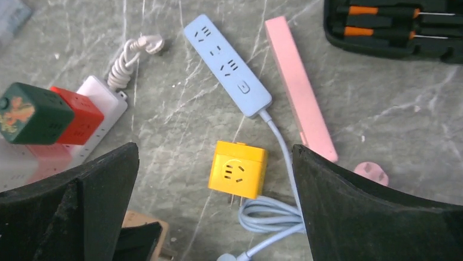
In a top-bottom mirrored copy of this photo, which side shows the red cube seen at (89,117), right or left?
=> Left
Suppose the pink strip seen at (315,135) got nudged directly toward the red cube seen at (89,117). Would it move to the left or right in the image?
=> Left
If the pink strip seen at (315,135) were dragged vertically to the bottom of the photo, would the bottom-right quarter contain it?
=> Yes
